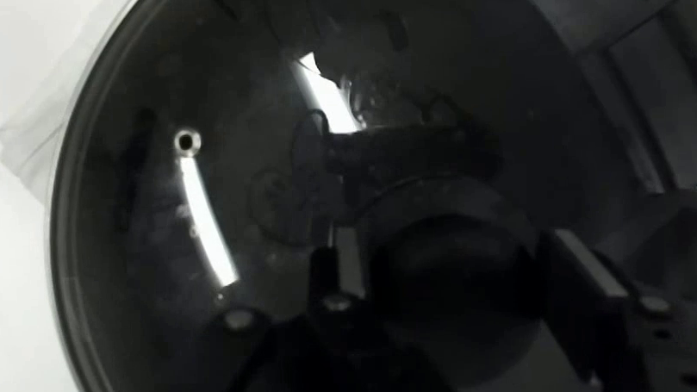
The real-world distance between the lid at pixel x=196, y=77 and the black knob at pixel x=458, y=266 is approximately 100 millimeters.
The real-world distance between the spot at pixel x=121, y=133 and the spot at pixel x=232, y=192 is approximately 41 millimeters.
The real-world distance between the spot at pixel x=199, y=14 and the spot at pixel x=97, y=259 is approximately 86 millimeters.
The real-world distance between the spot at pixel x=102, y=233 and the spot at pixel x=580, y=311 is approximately 146 millimeters.
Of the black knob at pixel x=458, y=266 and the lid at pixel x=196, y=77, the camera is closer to the black knob.
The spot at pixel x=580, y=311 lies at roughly 145 millimeters from the camera.
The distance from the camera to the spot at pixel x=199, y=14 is 195 millimeters.
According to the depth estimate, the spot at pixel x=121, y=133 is 199 millimeters from the camera.
